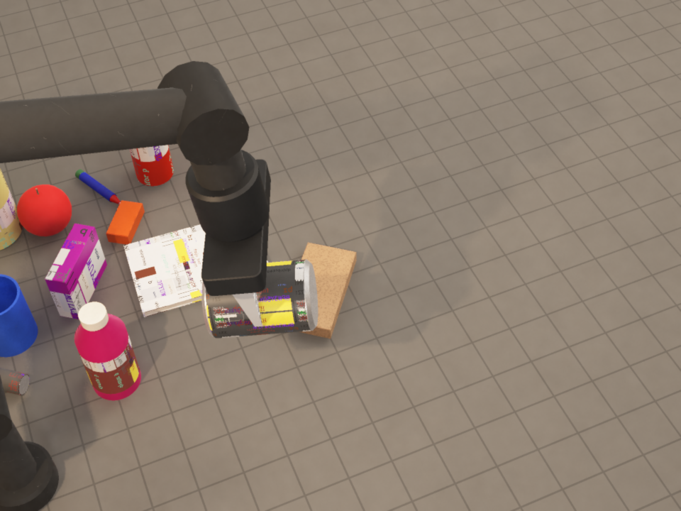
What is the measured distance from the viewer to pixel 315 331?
3.815ft

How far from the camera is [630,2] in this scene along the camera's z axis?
1591mm

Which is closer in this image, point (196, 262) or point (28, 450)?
point (28, 450)

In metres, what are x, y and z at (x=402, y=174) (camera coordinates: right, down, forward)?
(0.089, -0.115, 1.344)

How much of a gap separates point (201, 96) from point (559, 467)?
596 millimetres

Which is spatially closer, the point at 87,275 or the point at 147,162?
the point at 87,275

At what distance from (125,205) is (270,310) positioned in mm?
430

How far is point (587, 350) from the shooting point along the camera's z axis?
1153 mm

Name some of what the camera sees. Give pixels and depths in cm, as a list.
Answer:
- can (275, 304): 94.0 cm
- bottle (106, 353): 104.3 cm

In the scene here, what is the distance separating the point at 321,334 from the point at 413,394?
138mm

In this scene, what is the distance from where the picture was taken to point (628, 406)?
1.104 m

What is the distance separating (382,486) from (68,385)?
0.397m

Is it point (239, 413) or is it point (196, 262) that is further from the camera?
point (196, 262)

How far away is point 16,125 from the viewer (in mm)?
686

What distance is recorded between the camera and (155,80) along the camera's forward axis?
1.479 metres

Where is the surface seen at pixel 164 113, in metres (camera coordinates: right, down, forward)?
(-0.139, -0.111, 0.739)

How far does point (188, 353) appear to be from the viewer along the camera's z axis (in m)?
1.157

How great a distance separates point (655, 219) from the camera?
1285 millimetres
